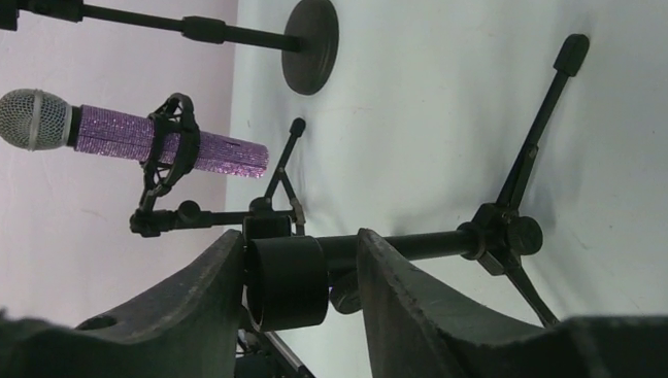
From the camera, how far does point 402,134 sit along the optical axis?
15.13 inches

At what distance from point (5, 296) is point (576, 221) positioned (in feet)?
2.602

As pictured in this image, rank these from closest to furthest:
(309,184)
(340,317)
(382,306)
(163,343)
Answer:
(163,343) → (382,306) → (340,317) → (309,184)

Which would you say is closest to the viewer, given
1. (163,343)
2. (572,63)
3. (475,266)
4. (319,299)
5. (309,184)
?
(163,343)

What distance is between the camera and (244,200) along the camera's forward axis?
69.6 centimetres

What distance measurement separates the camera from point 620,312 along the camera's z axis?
0.796 feet

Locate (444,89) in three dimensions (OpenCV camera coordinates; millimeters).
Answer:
(84, -76, 344)

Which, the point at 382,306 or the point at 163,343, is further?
the point at 382,306

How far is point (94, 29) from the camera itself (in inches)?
26.08

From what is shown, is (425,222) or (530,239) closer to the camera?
(530,239)

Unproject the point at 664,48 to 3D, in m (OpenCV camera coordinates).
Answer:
(0.160, -0.068, 0.225)

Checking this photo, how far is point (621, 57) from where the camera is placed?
24.1 cm

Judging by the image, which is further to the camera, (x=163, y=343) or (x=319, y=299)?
(x=319, y=299)

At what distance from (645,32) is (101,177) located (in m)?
0.727

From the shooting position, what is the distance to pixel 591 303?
255 millimetres

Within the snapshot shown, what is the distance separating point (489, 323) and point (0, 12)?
0.438 m

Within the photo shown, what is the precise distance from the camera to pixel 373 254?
0.383 feet

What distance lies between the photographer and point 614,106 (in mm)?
244

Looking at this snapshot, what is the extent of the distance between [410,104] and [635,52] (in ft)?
0.548

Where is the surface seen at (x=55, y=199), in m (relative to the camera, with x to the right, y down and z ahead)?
(-0.448, 0.017, 0.680)

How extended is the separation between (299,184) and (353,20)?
20.0cm

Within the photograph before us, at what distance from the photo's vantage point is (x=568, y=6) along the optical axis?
0.264 metres

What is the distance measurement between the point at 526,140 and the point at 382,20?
0.193 m
